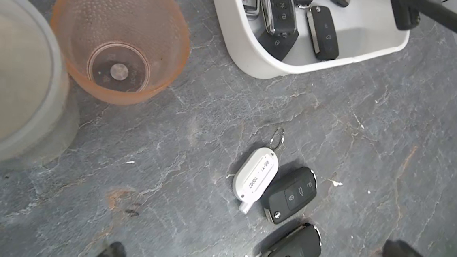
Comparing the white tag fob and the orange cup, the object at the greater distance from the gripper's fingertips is the orange cup.
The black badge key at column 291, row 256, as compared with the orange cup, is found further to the right in the image.
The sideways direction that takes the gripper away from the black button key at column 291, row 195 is left.
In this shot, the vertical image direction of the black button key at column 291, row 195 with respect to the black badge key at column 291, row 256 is up.
